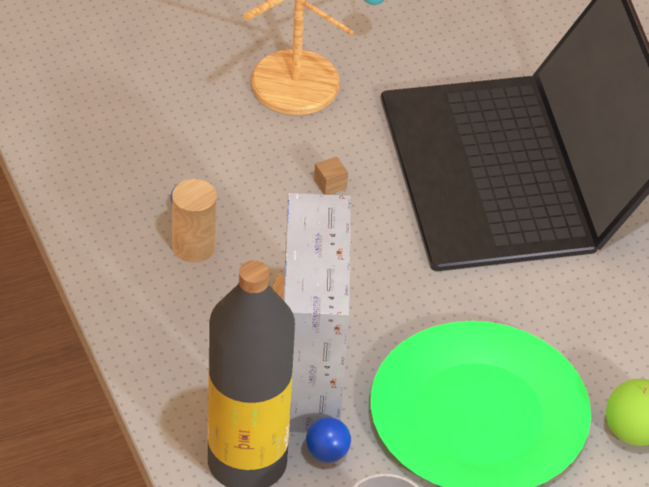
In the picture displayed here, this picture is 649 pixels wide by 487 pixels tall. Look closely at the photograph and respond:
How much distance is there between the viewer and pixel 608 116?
283.2cm

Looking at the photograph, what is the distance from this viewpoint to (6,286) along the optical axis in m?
3.533

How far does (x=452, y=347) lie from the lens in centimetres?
268.2

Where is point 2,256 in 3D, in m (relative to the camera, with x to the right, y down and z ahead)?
(-0.492, 0.020, 3.573)

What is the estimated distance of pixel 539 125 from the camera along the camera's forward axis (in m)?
2.931

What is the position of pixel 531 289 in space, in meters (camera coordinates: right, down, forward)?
(0.245, 0.054, 2.763)

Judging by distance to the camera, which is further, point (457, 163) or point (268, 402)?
point (457, 163)

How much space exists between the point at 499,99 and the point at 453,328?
0.392 m

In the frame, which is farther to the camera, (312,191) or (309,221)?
(312,191)

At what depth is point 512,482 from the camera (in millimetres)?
2552

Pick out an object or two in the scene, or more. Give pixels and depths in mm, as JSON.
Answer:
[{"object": "laptop", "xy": [531, 149], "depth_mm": 2903}, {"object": "block", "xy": [331, 176], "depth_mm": 2831}]

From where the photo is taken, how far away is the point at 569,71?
292.4cm

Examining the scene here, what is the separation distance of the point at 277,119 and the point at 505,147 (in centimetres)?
28.8

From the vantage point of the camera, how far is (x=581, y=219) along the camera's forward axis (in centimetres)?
282.6

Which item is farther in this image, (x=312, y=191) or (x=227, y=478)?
(x=312, y=191)

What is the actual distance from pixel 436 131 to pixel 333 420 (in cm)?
50.8

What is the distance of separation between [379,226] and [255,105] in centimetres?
25.3

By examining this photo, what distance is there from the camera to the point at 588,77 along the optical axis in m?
2.886
